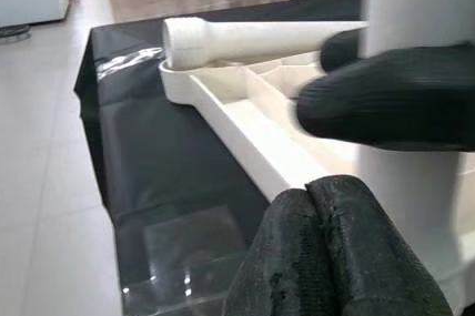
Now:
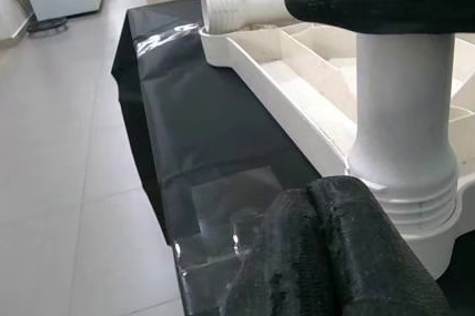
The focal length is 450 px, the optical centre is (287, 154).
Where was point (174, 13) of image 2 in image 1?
[139, 35]
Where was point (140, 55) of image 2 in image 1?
[101, 79]
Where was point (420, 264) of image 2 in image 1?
on the gripper
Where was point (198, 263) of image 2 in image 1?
[146, 313]
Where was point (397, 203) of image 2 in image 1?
hidden
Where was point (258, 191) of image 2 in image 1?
[213, 233]
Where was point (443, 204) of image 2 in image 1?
hidden
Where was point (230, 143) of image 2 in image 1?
[188, 179]
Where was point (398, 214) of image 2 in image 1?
hidden
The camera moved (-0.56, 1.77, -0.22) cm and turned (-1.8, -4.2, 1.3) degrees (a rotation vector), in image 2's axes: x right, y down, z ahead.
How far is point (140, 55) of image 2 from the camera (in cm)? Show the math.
In image 1: (101, 79)
Lens distortion: small
With the camera's turn undone = (101, 79) rotated by (1.8, 4.2, -1.3) degrees = (136, 70)
Parallax in y = 70 − 55 = 15 px
Pixels from centre = 70 − 154 = -84 px
Depth = (focal length × move down − pixels from centre × move ahead) / parallax = (450 × 1.77 − (-84) × (-0.22)) / 15 = (796.5 − 18.48) / 15 = 778.02 / 15 = 51.9 cm
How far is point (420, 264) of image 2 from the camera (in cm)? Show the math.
In image 1: it moves with the camera, so can't triangulate
Estimated depth ≈ 6.9 cm
